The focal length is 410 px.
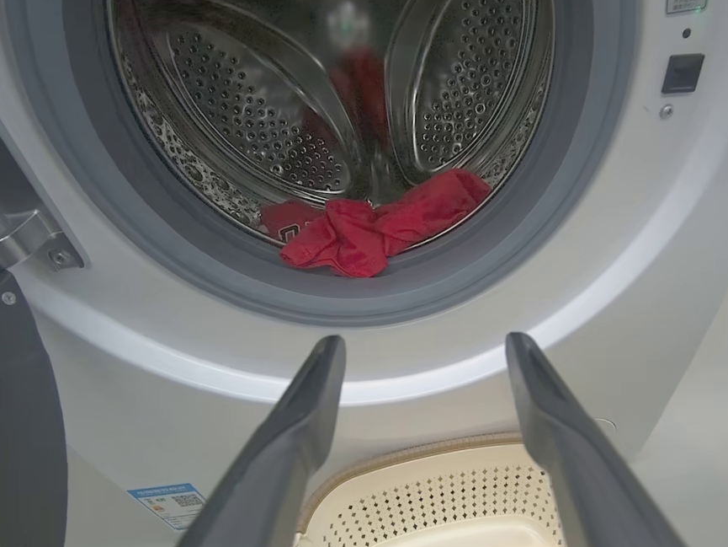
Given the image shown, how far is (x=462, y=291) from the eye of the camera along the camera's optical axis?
12.55 inches

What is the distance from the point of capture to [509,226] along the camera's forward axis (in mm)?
287

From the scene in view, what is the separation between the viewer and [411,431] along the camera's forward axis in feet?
1.324

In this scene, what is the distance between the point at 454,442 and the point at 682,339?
0.237 metres

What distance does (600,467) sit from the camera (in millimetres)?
61

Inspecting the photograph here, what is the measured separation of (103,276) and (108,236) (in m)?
0.031

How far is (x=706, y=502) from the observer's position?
0.461 meters

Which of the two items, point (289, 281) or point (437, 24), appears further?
point (437, 24)

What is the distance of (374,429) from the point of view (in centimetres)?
40.1

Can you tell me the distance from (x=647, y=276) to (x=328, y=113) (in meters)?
0.430

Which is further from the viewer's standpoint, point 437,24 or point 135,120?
point 437,24

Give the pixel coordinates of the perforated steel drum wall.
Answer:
(249, 104)

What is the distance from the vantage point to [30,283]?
0.964ft

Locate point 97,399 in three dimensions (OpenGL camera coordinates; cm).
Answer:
(-22.7, -10.9, -37.3)

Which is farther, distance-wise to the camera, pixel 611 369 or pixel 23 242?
pixel 611 369

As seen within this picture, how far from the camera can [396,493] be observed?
42.9 centimetres

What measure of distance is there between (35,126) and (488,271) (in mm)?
290

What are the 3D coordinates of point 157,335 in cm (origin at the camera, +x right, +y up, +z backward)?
(-15.3, -4.7, -32.7)
